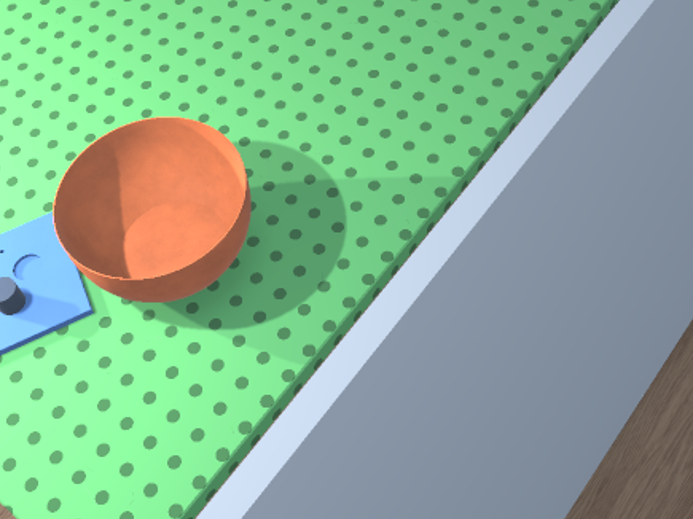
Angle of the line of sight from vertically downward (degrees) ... 32
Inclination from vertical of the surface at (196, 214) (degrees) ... 90
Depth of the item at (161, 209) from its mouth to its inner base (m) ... 0.105
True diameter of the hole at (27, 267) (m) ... 0.035
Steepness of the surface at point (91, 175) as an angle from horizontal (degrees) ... 82
